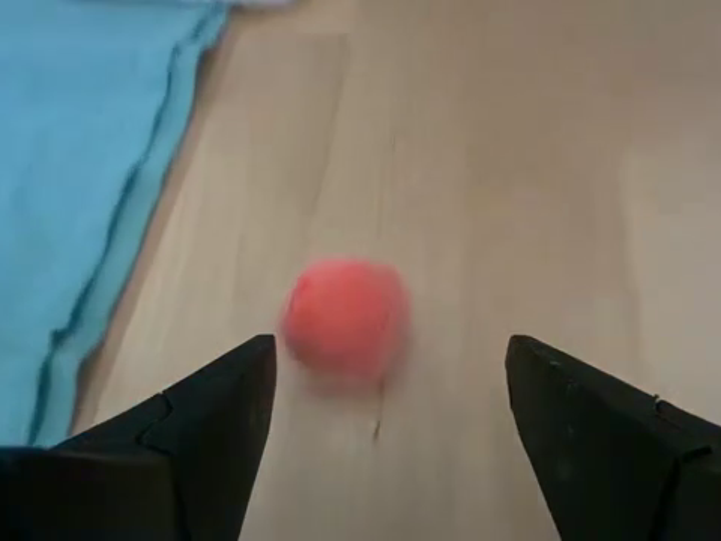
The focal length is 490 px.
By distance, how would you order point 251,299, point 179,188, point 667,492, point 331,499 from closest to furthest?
point 667,492, point 331,499, point 251,299, point 179,188

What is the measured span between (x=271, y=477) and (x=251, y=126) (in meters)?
0.12

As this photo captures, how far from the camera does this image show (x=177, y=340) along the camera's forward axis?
132mm

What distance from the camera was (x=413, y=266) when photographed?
139mm

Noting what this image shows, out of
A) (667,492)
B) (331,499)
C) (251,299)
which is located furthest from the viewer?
(251,299)

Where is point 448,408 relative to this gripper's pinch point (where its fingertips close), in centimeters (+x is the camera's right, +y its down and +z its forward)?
(1.4, 1.4, 1.0)

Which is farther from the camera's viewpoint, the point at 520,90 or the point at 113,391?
the point at 520,90

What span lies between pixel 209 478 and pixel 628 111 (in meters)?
0.17

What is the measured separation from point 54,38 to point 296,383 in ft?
0.60

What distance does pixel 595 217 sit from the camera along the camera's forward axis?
14.3 centimetres

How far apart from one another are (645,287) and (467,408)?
59 mm

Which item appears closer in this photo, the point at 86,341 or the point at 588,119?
the point at 86,341

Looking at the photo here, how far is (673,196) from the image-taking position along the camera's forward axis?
145mm

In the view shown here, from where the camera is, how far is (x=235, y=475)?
0.265ft

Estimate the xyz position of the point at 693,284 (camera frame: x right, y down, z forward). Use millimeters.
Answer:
(89, 4, 131)

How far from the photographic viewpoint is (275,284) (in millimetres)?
139

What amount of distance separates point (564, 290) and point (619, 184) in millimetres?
42

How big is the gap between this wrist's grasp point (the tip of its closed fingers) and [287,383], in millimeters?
32

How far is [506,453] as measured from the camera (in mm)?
114

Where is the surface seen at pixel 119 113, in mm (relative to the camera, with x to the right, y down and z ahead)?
(-87, -57, 174)

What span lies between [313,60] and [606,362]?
143mm

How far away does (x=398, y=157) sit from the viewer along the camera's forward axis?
6.23 inches

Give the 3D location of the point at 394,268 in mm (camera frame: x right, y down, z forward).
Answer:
(9, -1, 139)

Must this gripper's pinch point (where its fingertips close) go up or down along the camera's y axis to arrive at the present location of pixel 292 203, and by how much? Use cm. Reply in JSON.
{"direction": "up", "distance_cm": 4.1}

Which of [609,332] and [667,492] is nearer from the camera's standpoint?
[667,492]

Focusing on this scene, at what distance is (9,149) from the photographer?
0.17m

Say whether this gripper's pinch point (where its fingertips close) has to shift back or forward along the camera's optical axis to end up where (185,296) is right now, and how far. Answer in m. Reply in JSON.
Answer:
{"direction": "forward", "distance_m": 0.029}
